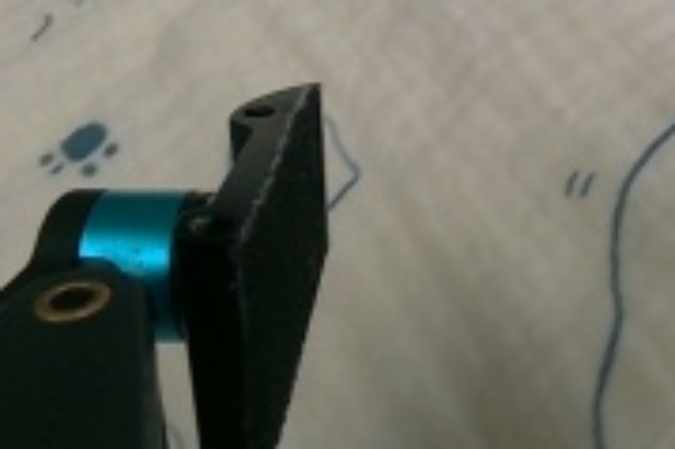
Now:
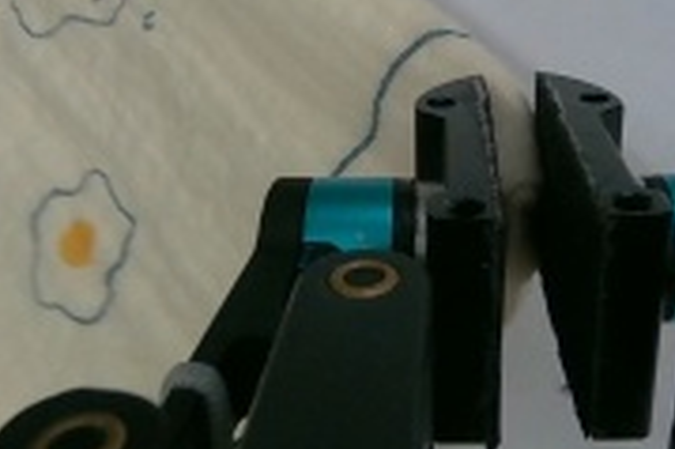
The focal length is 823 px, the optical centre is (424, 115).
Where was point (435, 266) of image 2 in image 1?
on the gripper
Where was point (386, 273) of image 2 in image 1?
on the gripper
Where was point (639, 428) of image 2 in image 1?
on the gripper
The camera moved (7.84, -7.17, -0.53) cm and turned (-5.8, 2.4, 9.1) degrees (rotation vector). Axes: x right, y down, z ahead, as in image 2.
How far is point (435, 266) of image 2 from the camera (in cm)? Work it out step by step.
Same point in image 1: it moves with the camera, so can't triangulate
Depth ≈ 7.7 cm
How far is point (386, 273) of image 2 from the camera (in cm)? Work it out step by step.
Same point in image 1: it moves with the camera, so can't triangulate
Depth ≈ 7.0 cm
